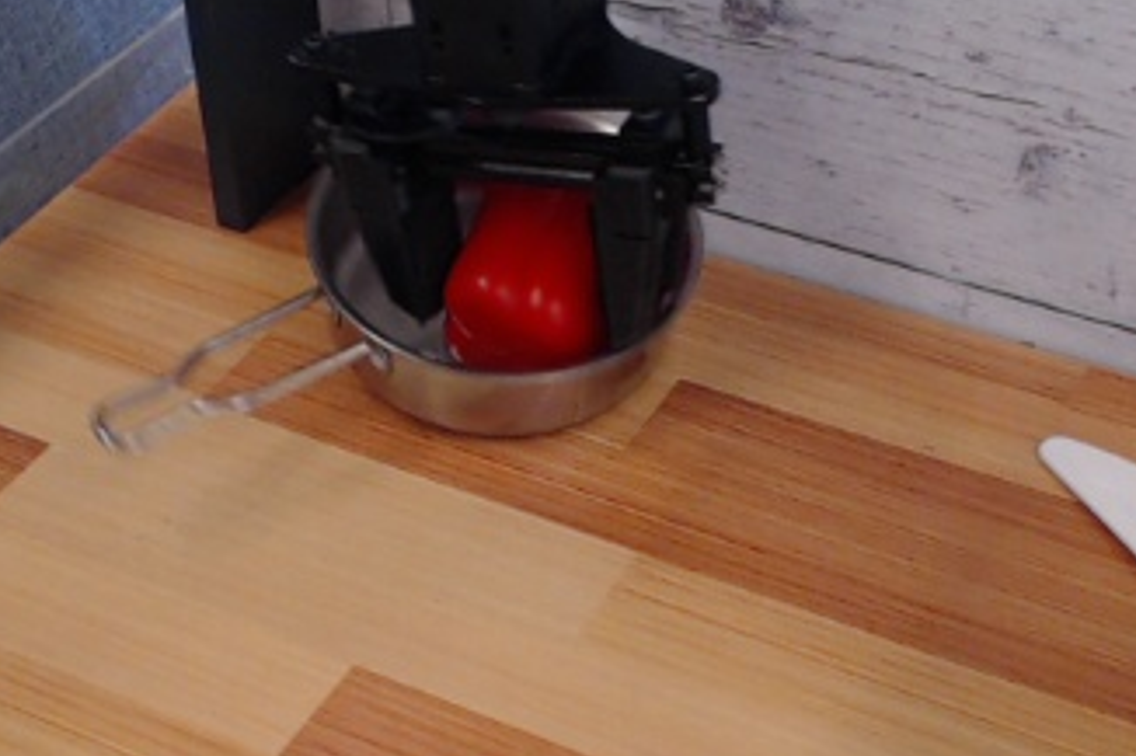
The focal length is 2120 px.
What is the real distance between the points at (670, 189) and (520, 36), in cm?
4.9
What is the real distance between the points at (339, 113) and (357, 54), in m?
0.017
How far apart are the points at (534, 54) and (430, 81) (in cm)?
2.7
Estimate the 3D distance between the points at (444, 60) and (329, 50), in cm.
3.9
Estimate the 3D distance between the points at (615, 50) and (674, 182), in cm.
3.4
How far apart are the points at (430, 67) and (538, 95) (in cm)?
2.6
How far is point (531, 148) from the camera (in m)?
0.490
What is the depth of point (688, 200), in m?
0.482
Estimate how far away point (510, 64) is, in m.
0.466
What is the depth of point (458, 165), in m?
0.499
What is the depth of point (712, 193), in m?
0.483
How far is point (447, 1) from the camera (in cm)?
46.0
